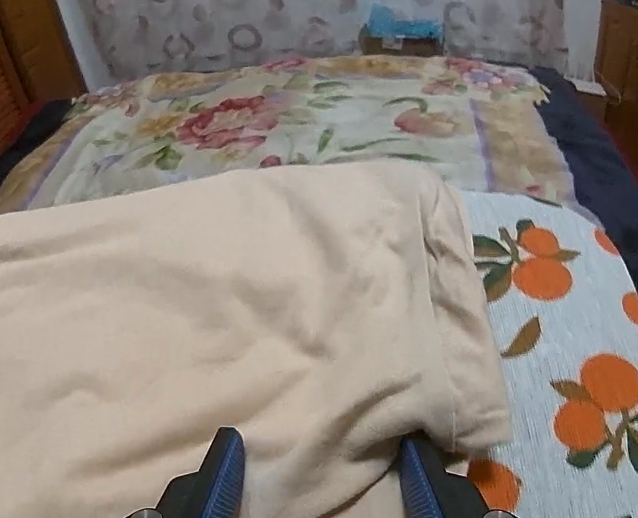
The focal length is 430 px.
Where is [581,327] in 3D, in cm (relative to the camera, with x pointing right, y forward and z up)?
(10.1, 14.3, -2.3)

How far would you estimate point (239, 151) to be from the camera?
84.8 cm

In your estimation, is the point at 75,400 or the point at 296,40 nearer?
the point at 75,400

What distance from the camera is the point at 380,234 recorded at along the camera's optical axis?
0.164 metres

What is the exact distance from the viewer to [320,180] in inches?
7.81

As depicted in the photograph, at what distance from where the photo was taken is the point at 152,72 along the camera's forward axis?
6.324 feet

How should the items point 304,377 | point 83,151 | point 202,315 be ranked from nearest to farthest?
point 304,377 < point 202,315 < point 83,151

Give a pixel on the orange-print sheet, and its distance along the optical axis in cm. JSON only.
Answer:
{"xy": [576, 355], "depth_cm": 13.5}

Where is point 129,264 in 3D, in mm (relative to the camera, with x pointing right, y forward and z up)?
(-91, 194, -1)

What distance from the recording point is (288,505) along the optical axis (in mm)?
108

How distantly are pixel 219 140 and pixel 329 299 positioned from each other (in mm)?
828

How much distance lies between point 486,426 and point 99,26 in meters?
2.350

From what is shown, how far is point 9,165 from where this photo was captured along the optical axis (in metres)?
0.914

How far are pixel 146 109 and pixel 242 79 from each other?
28.4cm

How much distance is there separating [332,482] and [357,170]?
0.451 ft

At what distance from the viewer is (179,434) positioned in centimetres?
12.8

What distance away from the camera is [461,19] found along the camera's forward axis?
1.570 meters

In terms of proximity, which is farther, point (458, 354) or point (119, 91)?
point (119, 91)
